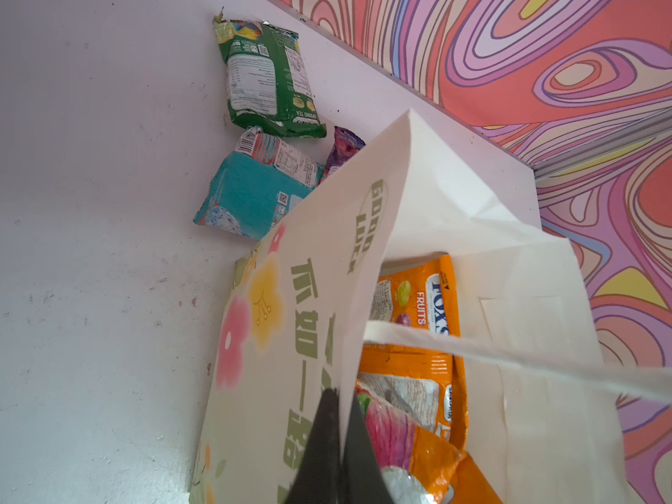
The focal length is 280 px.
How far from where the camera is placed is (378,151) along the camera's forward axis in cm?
10.7

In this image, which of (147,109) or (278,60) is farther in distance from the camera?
(278,60)

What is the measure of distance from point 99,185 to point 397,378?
30.4cm

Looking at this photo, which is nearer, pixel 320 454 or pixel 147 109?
pixel 320 454

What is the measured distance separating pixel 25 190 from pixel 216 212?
14.9 centimetres

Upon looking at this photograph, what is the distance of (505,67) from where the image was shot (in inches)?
21.51

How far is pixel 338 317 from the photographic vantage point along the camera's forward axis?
0.090 meters

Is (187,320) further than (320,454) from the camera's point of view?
Yes

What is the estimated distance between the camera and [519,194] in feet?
2.386

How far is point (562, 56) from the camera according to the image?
1.711 ft

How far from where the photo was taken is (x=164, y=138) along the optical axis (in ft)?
0.969

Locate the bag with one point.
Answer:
[539, 305]

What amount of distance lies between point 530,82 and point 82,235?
30.14 inches

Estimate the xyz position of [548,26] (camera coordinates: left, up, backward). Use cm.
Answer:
(-35.6, 35.5, -47.4)

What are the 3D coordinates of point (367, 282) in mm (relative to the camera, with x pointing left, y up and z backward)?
(-9, -8, -83)

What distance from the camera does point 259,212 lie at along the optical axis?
0.292 metres

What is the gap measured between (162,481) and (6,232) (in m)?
0.232

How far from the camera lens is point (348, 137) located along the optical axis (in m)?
0.389
